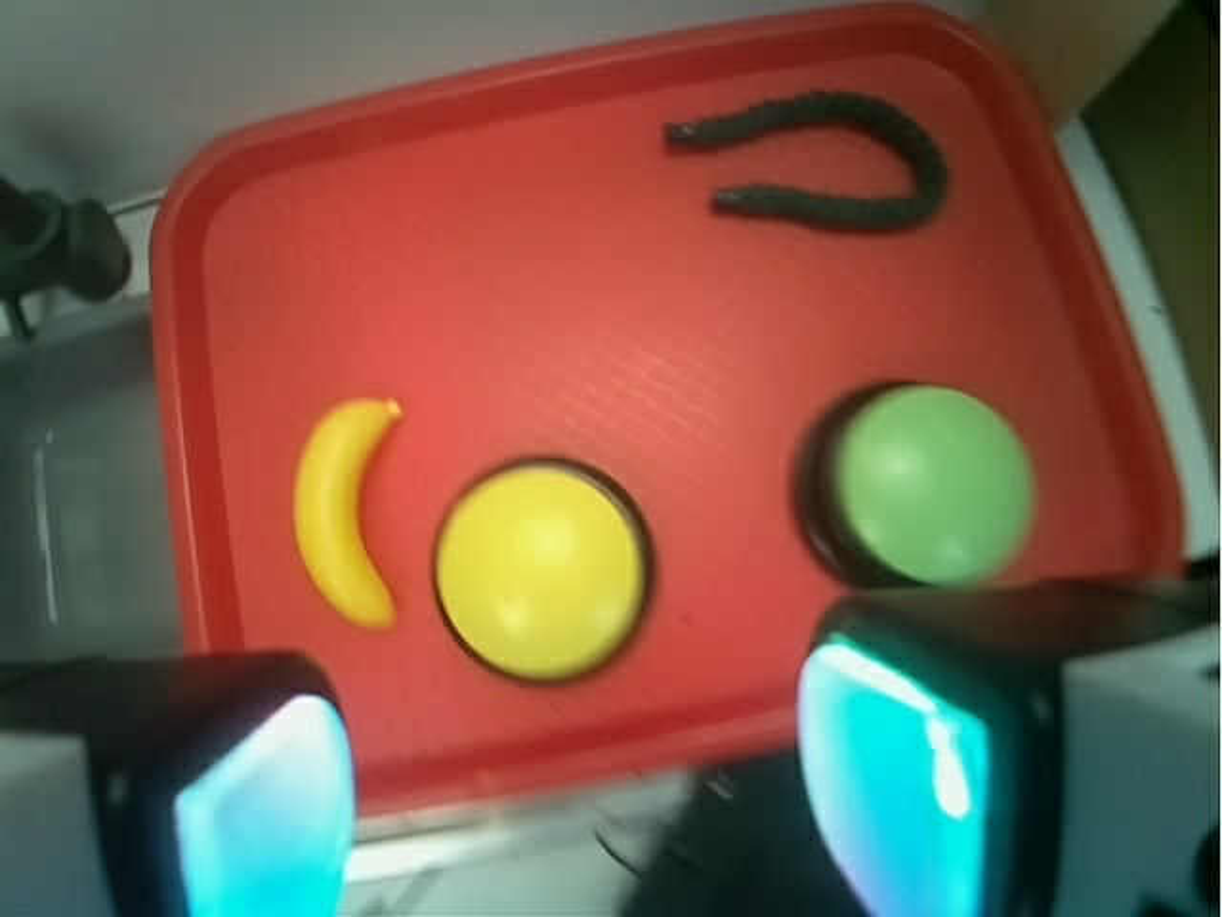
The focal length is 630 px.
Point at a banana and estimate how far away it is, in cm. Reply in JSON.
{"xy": [344, 509], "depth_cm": 23.8}
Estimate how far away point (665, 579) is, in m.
0.249
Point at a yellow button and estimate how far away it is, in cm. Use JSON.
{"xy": [541, 566], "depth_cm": 21.8}
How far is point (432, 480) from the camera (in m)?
0.257
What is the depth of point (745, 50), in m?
0.273
